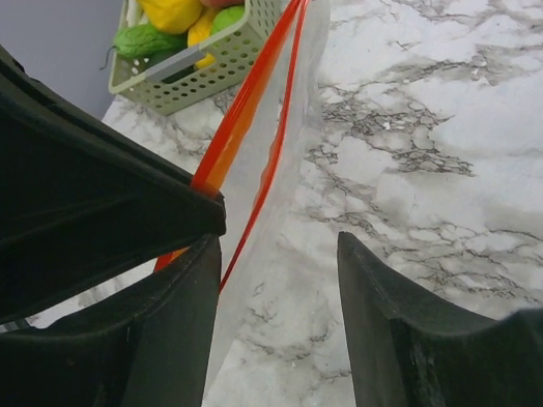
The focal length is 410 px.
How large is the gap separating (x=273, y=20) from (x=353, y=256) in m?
0.416

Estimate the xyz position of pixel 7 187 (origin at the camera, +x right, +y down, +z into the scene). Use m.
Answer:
(-0.074, -0.004, 0.117)

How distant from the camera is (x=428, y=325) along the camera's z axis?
2.61 inches

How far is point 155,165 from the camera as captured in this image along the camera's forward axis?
143 mm

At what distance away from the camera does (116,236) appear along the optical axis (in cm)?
13.7

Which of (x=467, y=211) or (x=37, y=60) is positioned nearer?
(x=467, y=211)

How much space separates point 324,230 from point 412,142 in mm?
110

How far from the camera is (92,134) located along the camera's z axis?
130 mm

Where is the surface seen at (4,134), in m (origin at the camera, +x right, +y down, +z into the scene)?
(-0.071, -0.019, 0.111)

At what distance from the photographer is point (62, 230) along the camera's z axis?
0.419 ft

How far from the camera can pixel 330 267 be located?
1.155 ft

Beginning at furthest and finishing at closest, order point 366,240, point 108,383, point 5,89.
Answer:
point 366,240
point 5,89
point 108,383

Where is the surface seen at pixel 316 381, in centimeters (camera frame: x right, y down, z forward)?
(3.6, 14.2, 32.7)

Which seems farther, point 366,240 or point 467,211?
point 366,240

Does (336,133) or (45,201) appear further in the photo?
(336,133)

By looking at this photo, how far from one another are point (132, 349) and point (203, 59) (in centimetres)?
43.3

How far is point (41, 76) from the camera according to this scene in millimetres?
619

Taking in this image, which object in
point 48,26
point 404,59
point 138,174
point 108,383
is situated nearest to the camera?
point 108,383

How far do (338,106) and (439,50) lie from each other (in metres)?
0.107

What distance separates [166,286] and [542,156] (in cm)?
29.8

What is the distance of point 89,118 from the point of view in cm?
13.6

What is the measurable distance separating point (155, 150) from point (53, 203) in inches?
17.12

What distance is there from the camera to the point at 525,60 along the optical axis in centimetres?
31.4
